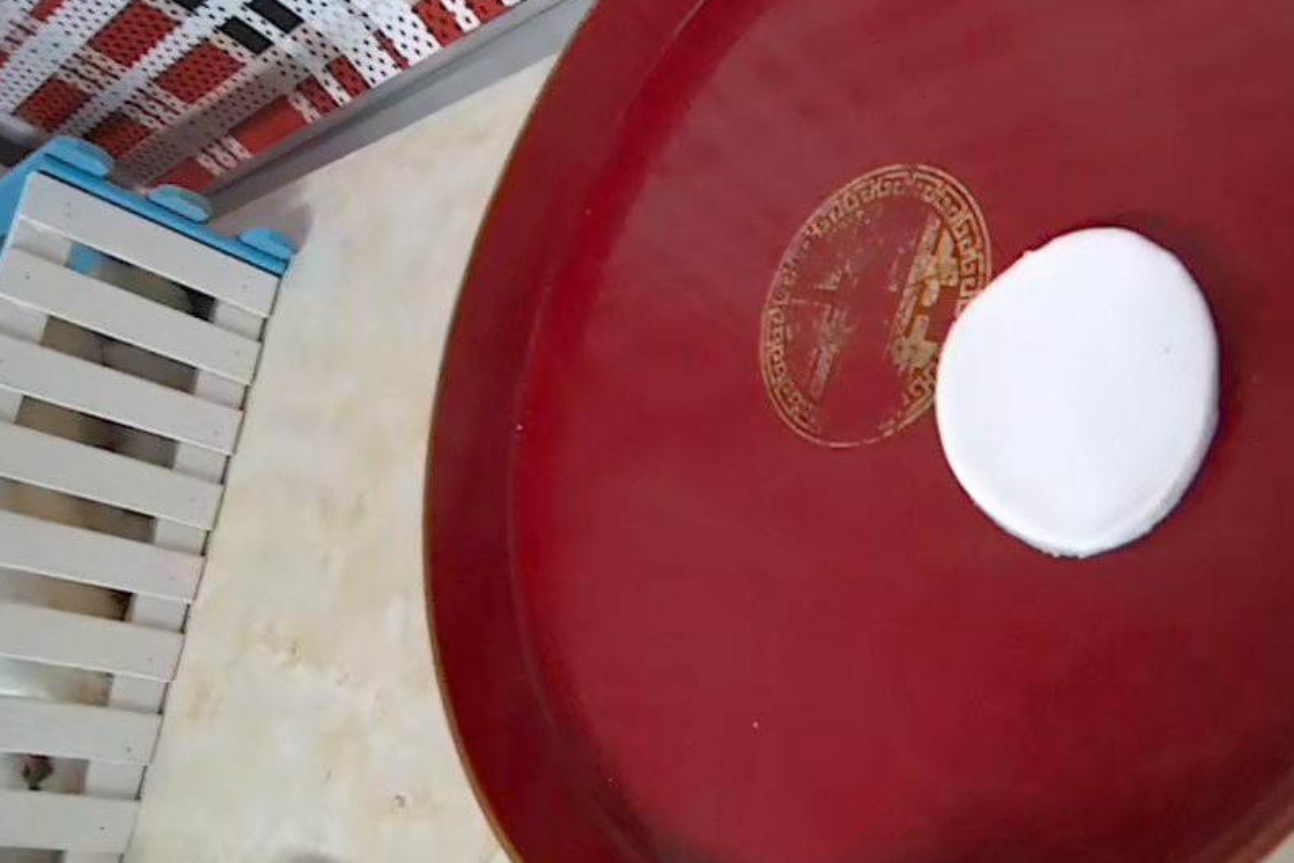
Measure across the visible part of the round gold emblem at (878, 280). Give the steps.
Real span: about 7.1 cm
Edge pixels: (806, 440), (930, 167)
Span in the image = sqrt((930 - 806)^2 + (440 - 167)^2) = 300 px
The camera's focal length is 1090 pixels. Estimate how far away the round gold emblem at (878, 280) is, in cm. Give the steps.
Depth = focal length * real span / span in the image = 1090 * 7.1 / 300 = 25.8 cm
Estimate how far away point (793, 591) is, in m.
0.27
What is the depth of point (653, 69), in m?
0.36
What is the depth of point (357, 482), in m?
0.41
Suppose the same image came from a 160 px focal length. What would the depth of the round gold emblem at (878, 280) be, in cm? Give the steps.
Depth = focal length * real span / span in the image = 160 * 7.1 / 300 = 3.8 cm
